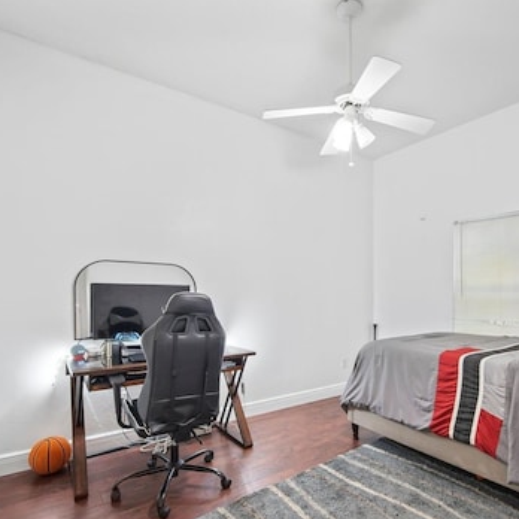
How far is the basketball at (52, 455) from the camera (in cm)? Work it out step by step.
Opposite edges: (27, 455), (71, 455)
Physical size ≈ 29.5 cm
Size in the image = 71 − 27 = 44 px
Focal length ≈ 370 px
Distance from the camera = focal length × physical size / size in the image = 370 × 29.5 / 44 = 248.1 cm
